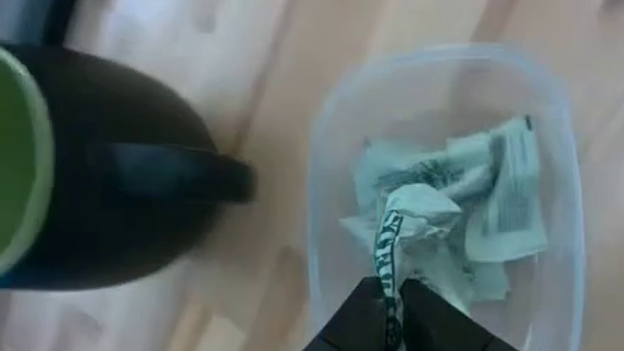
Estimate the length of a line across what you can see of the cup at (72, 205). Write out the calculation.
Physical size ≈ 9.2 cm
Opposite edges: (68, 289), (80, 53)
Size in pixels = √((80 − 68)² + (289 − 53)²) = 236 px
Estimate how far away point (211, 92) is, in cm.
24.6
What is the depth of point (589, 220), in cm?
18.8
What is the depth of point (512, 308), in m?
0.20
